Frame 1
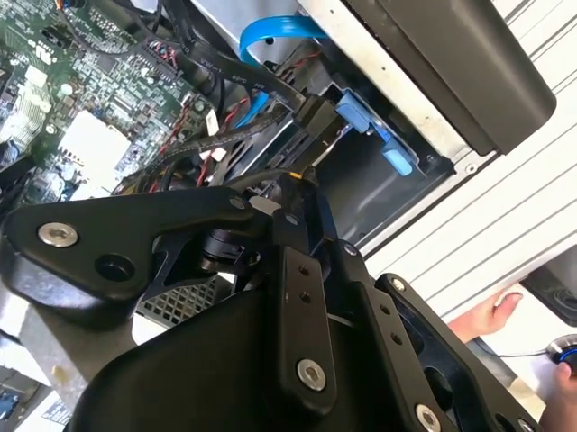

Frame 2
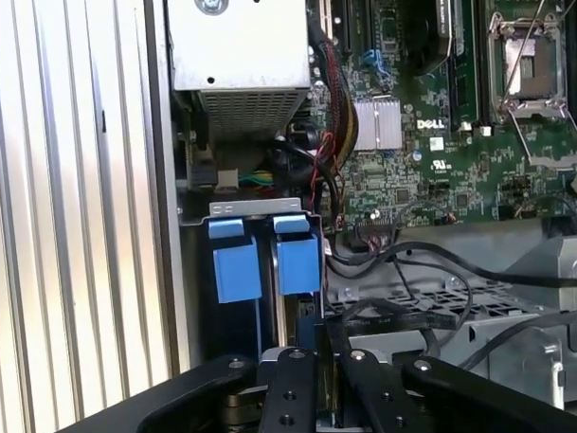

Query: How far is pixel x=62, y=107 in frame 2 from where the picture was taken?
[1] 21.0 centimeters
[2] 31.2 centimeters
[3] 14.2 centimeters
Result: [2] 31.2 centimeters
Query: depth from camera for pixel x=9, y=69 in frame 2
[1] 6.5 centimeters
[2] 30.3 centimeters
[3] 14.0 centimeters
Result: [2] 30.3 centimeters
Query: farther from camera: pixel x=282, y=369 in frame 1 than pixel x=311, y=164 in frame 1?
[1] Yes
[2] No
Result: [2] No
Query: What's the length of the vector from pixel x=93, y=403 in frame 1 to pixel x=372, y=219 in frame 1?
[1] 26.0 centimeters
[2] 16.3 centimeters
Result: [2] 16.3 centimeters
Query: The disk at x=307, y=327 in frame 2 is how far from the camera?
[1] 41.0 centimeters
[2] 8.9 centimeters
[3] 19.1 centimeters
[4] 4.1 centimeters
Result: [3] 19.1 centimeters
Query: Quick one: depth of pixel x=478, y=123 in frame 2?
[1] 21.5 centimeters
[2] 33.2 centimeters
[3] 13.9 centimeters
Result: [2] 33.2 centimeters
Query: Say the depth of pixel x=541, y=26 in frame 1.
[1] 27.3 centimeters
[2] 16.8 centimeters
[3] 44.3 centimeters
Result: [1] 27.3 centimeters
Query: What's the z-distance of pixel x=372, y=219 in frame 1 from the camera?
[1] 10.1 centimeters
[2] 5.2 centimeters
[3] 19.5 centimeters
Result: [3] 19.5 centimeters
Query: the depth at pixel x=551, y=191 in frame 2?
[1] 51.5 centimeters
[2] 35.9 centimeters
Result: [2] 35.9 centimeters
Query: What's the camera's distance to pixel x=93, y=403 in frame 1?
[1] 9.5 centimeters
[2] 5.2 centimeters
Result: [2] 5.2 centimeters
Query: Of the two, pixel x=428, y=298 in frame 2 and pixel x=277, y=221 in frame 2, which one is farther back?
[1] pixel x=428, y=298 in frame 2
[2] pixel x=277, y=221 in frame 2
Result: [1] pixel x=428, y=298 in frame 2
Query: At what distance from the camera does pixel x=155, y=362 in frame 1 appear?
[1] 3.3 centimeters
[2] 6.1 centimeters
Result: [2] 6.1 centimeters
